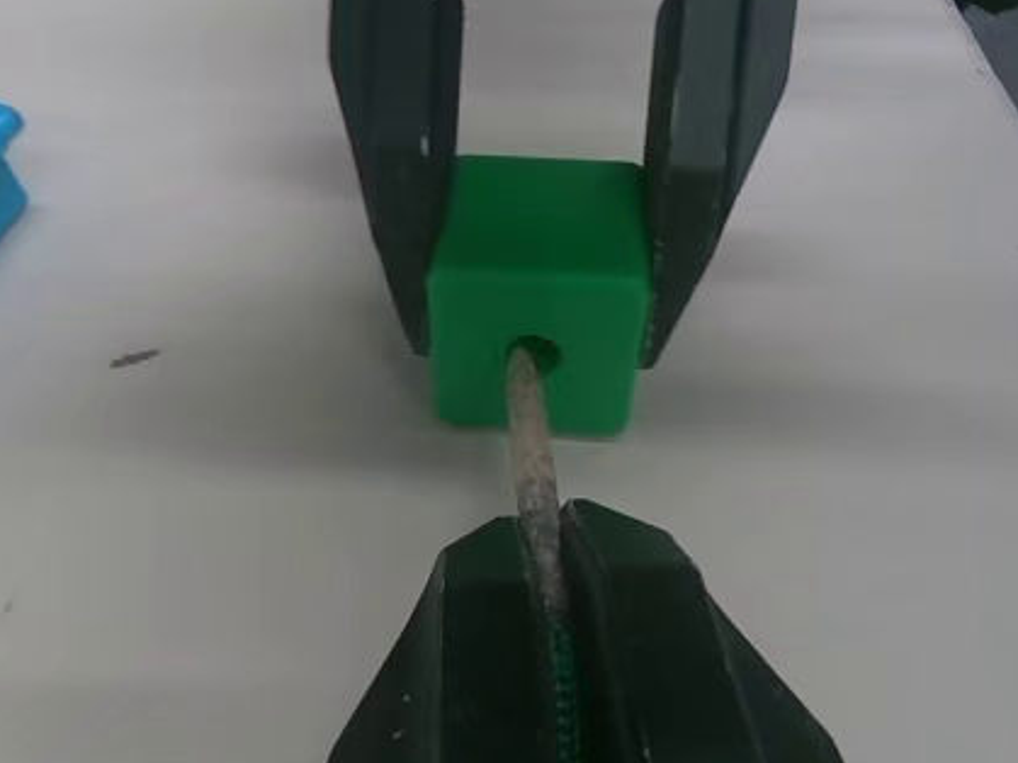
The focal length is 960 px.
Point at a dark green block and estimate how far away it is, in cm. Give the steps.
Pixel: (540, 324)
Opposite edges: (425, 290), (648, 302)
Size in the image = √((648 − 425)² + (302 − 290)²) = 223 px
True size ≈ 2.7 cm
Depth = focal length × true size / size in the image = 960 × 2.7 / 223 = 11.6 cm
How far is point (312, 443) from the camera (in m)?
0.13
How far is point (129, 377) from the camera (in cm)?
14.5
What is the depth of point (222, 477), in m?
0.13
